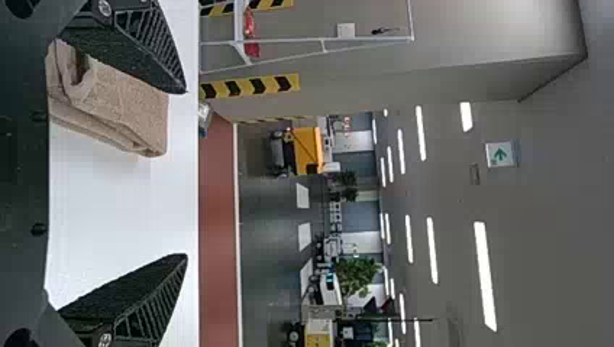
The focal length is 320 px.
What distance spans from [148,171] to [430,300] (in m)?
7.184

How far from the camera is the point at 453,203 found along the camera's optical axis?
4.833 meters

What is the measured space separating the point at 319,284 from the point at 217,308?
16.929 ft

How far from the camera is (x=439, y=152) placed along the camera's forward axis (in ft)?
17.769

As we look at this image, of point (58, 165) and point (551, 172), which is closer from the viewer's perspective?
point (58, 165)

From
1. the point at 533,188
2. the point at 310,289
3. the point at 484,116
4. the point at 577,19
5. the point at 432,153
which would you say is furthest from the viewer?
the point at 310,289

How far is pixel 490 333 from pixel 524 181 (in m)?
2.079

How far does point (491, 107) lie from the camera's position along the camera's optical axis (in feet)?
11.032

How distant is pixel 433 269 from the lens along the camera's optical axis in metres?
6.101

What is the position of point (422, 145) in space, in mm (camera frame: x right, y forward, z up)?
(2297, 6534, 560)

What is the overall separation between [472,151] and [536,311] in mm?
1944

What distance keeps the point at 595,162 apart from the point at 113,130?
2.644 metres

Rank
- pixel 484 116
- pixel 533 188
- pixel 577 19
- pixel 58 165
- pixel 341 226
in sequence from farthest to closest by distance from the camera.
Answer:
1. pixel 341 226
2. pixel 484 116
3. pixel 533 188
4. pixel 577 19
5. pixel 58 165

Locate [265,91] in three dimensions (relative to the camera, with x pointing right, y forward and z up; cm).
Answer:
(-34.0, 232.2, 59.4)

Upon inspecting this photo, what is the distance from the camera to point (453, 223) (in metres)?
4.894

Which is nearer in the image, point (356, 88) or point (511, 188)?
point (356, 88)

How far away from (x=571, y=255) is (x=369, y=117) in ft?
27.611

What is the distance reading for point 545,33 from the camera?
2061 millimetres

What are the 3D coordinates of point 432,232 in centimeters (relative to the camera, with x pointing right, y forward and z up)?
(234.5, 610.1, -116.8)

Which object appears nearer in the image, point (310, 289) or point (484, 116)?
point (484, 116)

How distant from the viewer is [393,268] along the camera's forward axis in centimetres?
896.0

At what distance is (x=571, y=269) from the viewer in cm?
230.0

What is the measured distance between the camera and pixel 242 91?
233.8 centimetres
